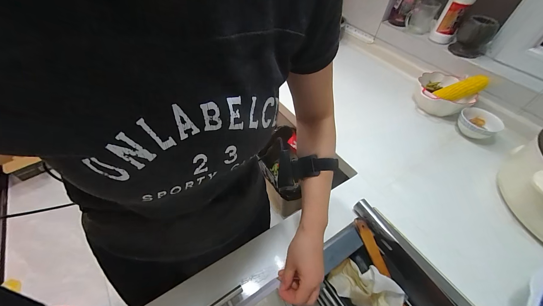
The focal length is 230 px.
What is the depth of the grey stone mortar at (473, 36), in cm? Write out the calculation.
Opposite edges: (486, 16), (461, 57)
Real span ≈ 15.4 cm
Span in pixels = √((486 − 461)² + (57 − 16)²) = 48 px
Depth = focal length × real span ÷ span in pixels = 230 × 15.4 ÷ 48 = 73.8 cm
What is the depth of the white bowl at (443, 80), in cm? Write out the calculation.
Opposite edges: (413, 96), (478, 96)
Real span ≈ 22.1 cm
Span in pixels = 478 − 413 = 65 px
Depth = focal length × real span ÷ span in pixels = 230 × 22.1 ÷ 65 = 78.2 cm
